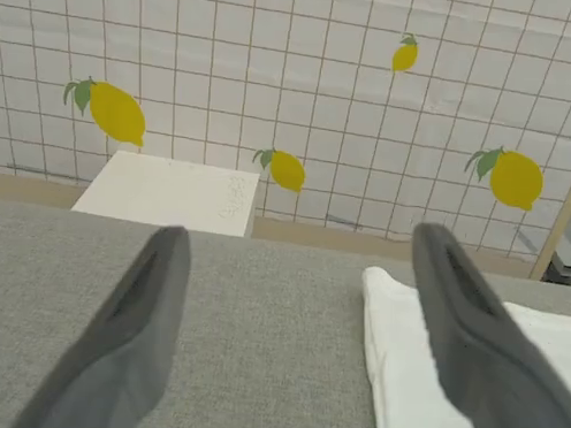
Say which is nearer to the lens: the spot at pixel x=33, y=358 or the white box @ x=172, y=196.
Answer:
The spot at pixel x=33, y=358.
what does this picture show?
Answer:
it shows a grey surface with a white cloth on the right and a plain white box-like object at the back, in front of a grid-patterned backdrop with lemons, with two blurry dark gripper fingers in the foreground.
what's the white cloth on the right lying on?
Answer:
the white cloth is lying on the grey surface.
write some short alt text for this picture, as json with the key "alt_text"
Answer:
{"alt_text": "a grey surface with a white cloth on it, in front of a white grid-patterned backdrop printed with yellow lemons"}
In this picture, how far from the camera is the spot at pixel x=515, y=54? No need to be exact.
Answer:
75cm.
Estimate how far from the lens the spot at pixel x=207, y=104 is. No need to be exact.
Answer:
81cm.
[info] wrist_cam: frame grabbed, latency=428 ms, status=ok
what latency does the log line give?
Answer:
the log line gives a latency of 428 ms.
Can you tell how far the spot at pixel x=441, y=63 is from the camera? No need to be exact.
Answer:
76cm.
